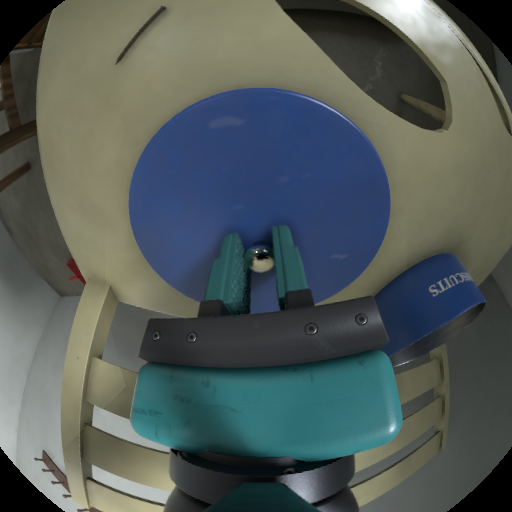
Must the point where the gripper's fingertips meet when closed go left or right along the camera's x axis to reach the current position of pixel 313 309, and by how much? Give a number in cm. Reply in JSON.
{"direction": "right", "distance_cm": 1.7}

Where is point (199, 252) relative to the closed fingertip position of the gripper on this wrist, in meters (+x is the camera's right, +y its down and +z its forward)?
(-0.045, 0.001, 0.006)

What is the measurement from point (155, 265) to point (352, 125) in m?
0.174

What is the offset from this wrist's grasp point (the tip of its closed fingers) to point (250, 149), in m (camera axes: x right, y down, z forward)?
(-0.006, -0.052, -0.042)

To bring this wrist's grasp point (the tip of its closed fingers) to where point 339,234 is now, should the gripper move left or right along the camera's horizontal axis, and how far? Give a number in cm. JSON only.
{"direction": "right", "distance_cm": 5.5}

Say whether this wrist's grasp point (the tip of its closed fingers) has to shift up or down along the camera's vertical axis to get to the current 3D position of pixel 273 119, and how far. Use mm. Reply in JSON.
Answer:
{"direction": "up", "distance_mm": 64}

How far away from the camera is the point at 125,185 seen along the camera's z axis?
12.0cm

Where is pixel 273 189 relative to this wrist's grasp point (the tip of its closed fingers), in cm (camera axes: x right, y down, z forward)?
(0.7, -3.4, -2.7)

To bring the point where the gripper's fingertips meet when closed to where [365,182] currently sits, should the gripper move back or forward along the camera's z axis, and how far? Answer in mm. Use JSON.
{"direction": "back", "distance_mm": 33}

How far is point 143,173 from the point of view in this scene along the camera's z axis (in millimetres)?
95

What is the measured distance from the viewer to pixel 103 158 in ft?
0.335

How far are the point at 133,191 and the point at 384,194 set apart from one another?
16.4cm

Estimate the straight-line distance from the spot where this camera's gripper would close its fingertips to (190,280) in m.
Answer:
0.072

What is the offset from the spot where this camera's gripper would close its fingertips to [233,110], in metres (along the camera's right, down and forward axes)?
(-0.014, -0.067, -0.057)

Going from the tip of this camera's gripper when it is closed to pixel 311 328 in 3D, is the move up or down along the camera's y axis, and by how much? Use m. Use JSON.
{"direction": "down", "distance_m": 0.027}

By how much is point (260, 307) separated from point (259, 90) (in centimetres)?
17.9

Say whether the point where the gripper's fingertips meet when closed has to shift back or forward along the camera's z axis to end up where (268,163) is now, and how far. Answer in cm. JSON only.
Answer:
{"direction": "back", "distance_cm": 3.7}

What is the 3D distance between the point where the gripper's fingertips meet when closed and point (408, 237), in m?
0.155

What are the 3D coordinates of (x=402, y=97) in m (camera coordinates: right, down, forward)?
(0.431, -0.466, 0.306)

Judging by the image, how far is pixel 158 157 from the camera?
0.089 meters
